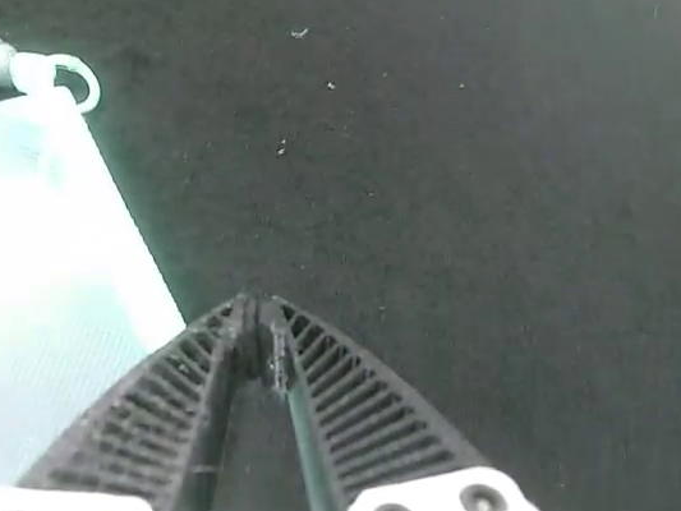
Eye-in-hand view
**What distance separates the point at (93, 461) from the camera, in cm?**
8.8 centimeters

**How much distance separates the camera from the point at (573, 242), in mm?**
244 millimeters

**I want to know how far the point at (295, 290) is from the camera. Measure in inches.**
8.0 inches

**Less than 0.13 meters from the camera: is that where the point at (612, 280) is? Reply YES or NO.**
NO

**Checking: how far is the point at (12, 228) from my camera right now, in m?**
0.183 meters

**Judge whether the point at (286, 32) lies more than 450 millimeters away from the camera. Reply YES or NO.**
NO

